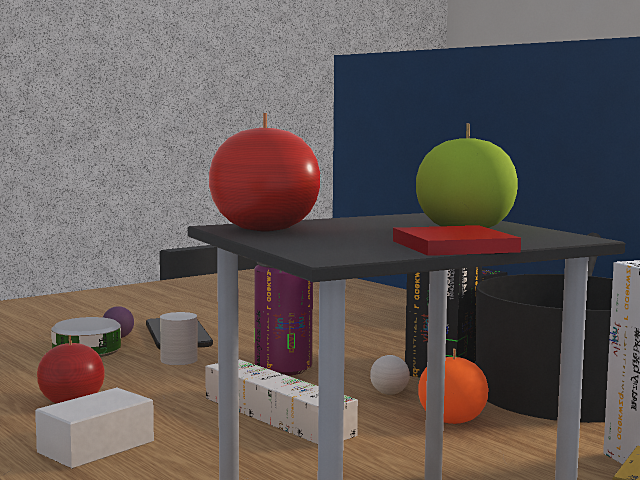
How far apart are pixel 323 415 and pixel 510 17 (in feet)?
14.28

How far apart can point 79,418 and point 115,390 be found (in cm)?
8.0

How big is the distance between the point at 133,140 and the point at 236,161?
3.77m

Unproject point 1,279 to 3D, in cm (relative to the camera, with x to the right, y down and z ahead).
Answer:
(-141.0, 17.5, 404.8)

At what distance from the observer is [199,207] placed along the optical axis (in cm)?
446.4

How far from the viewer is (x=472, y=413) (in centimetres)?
88.5

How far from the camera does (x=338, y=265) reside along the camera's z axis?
49.8 centimetres

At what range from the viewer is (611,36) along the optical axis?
13.220ft

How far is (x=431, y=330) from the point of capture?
746 mm

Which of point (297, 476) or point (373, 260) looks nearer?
point (373, 260)

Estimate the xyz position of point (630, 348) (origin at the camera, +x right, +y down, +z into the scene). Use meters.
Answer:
(0.267, 0.093, 0.787)

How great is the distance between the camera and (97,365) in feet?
3.09

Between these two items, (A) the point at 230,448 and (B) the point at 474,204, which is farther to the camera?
(A) the point at 230,448

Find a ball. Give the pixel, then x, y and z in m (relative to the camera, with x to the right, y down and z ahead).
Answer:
[389, 374], at (0.074, 0.143, 0.974)

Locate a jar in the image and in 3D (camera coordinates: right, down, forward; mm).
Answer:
(282,321), at (-43, 93, 1047)

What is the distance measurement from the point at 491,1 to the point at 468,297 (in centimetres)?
394.7

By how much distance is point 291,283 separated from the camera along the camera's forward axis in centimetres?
104.3

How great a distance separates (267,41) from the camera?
452.8 cm

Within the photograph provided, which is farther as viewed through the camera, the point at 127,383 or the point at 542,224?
the point at 542,224
